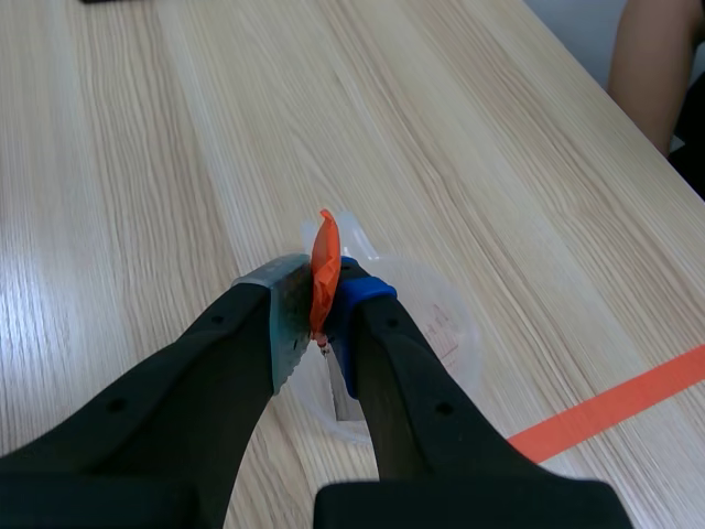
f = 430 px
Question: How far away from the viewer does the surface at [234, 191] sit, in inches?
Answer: approximately 13.3 in

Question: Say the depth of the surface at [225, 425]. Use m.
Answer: approximately 0.085 m

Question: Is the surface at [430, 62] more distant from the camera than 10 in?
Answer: yes

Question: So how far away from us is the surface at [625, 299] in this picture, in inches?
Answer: approximately 12.8 in

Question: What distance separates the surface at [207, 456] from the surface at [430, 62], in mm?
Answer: approximately 436 mm

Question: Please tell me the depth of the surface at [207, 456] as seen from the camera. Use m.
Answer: approximately 0.079 m

